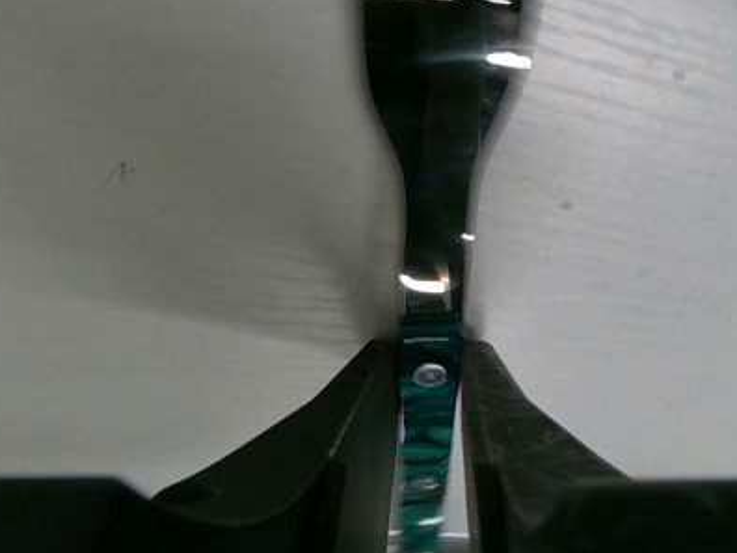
**Question:** Of the spot at x=108, y=421 and the fork at x=434, y=188, which has the smaller depth?
A) the spot at x=108, y=421
B) the fork at x=434, y=188
**Answer:** B) the fork at x=434, y=188

**Question:** The spot at x=361, y=272 — depth?
A) 24 mm
B) 131 mm
C) 42 mm
D) 74 mm
**Answer:** B) 131 mm

**Question:** Looking at this photo, what's the depth of the spot at x=330, y=479?
A) 156 mm
B) 79 mm
**Answer:** B) 79 mm

**Question:** Work out how far the spot at x=69, y=110 is from the camera's viewpoint.
A) 107 mm
B) 175 mm
**Answer:** A) 107 mm

**Question:** Next: the spot at x=687, y=302 or the spot at x=605, y=103, which is closer to the camera?
A) the spot at x=605, y=103
B) the spot at x=687, y=302
**Answer:** A) the spot at x=605, y=103

**Question:** How far back from the lens is the spot at x=475, y=194?
A) 119 mm
B) 170 mm
**Answer:** A) 119 mm

